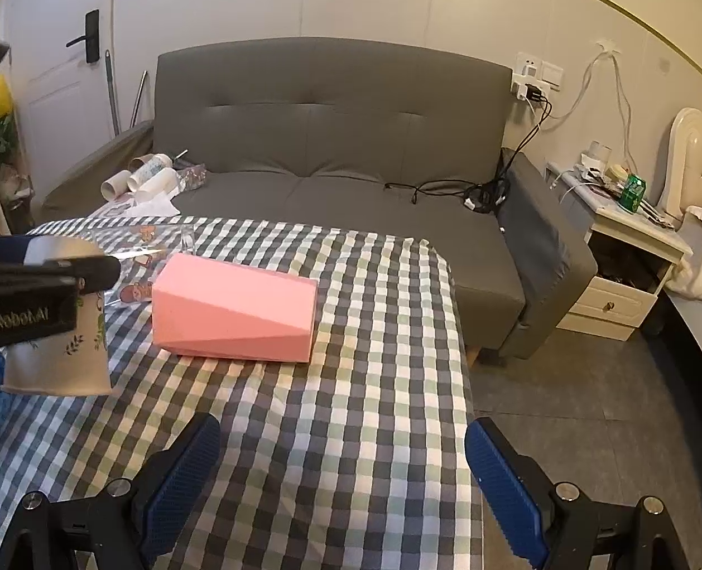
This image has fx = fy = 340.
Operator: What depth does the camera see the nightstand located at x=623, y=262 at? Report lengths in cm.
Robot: 87.9
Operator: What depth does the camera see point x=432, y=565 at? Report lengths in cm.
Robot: 12.2
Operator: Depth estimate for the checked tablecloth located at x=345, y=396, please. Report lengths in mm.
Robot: 201
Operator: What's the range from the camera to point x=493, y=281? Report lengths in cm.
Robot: 68.4
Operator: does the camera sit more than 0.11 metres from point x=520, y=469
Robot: no
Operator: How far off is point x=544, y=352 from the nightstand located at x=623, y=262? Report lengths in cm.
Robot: 42.6
